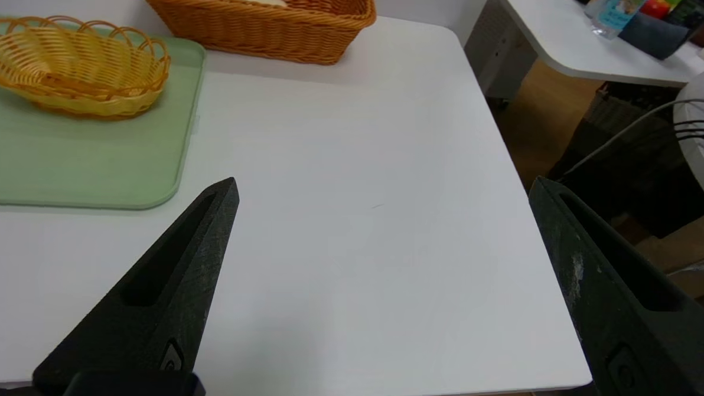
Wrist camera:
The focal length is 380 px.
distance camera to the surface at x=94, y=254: 0.322 m
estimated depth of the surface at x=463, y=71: 0.614 m
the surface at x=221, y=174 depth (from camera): 0.398 m
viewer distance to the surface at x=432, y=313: 0.354 m
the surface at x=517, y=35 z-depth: 0.953 m
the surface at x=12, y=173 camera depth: 0.349 m
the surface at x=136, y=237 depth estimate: 0.339 m
